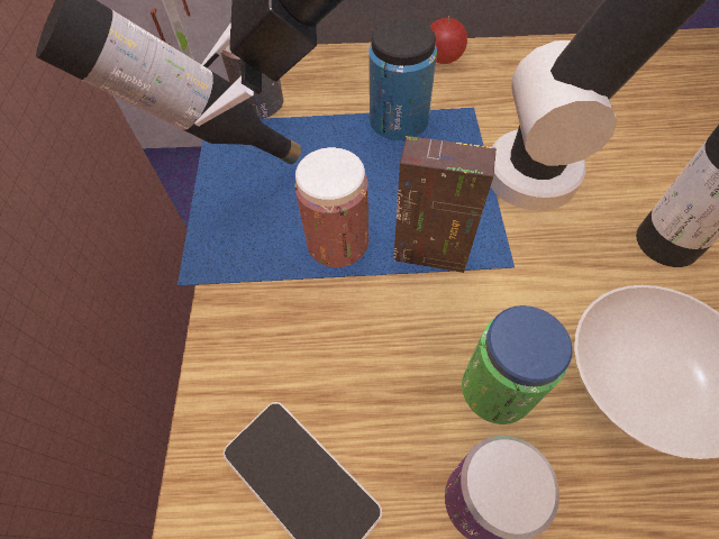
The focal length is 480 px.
The distance between the lens and point <645, 183> is 659 millimeters.
The camera sees the jar seen at <334, 206> at a depth of 496 millimeters.
The distance from the camera to point <249, 243> is 622 millimeters.
Out of point <181, 235> and the bowl seen at <654, 367>, closest to the camera is the bowl seen at <654, 367>.
As the crow flies, the bottle seen at <149, 75> to point <645, 183> is 633 millimeters.
Seen from the camera, the phone seen at <300, 480> lies at a depth of 465 millimeters.
